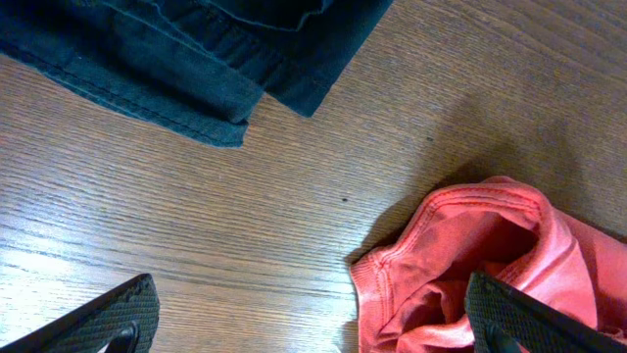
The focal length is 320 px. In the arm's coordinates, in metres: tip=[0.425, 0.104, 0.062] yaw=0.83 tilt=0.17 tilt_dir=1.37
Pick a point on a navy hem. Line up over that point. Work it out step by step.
Navy hem: at (196, 59)
Going straight down, the gripper lands at: (292, 193)
Gap right in the image ≈ -0.033 m
Gap up in the image ≈ 0.064 m
Image right, in the arm's axes = (cos(yaw), sin(yaw)) = (cos(0.83), sin(0.83)) = (0.675, 0.738)
Image up, in the arm's axes = (-sin(yaw), cos(yaw)) = (-0.738, 0.675)
Move = gap right × image right + gap up × image up = -0.033 × (0.675, 0.738) + 0.064 × (-0.738, 0.675) = (-0.070, 0.019) m
New position = tip + move = (0.425, 0.104) + (-0.070, 0.019) = (0.355, 0.123) m
Length of the move = √((-0.070)² + 0.019²) = 0.073 m
Lined up before the move (within 0.02 m)? 0.073 ≥ 0.02, so no
